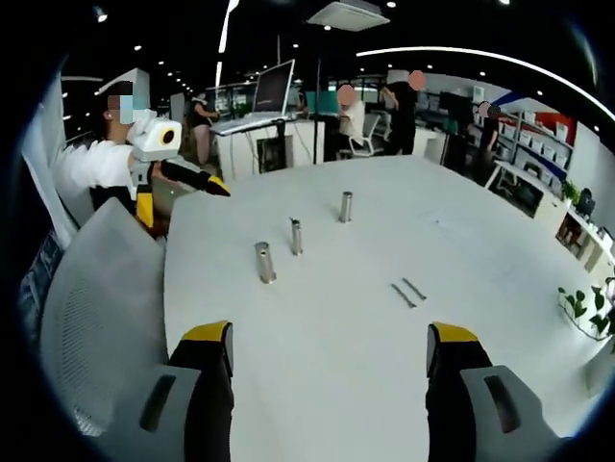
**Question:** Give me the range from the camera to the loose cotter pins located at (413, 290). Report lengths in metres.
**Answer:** 0.285 m

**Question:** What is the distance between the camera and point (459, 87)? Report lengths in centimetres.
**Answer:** 331.9 cm

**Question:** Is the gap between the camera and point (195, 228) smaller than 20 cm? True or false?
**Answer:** False

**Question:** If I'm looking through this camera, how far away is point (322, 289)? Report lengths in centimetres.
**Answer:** 28.7 cm

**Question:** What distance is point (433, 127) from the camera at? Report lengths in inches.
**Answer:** 143.7 in

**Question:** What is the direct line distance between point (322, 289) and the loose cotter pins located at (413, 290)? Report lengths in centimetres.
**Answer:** 14.2 cm

